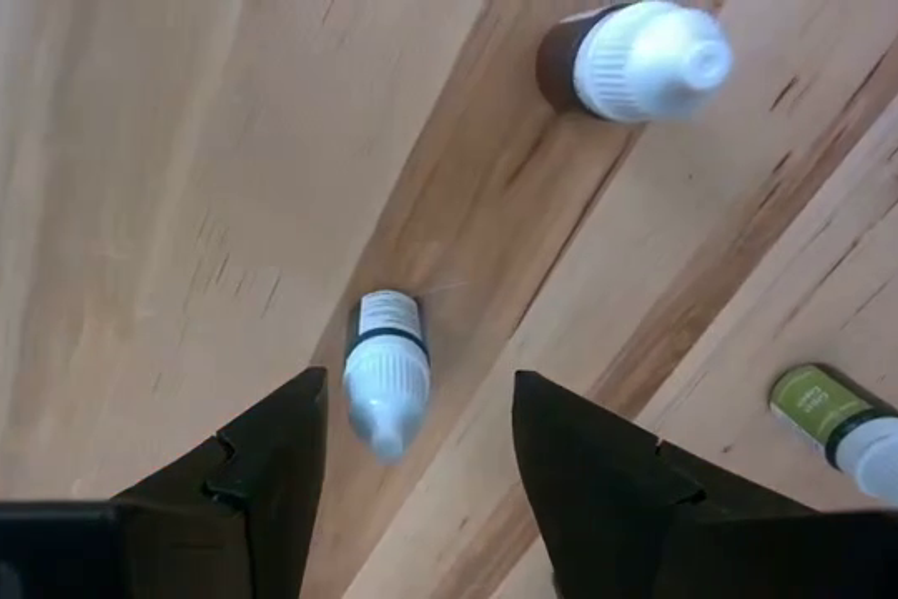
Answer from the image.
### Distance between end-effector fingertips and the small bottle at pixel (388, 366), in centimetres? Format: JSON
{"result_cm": 1.2}

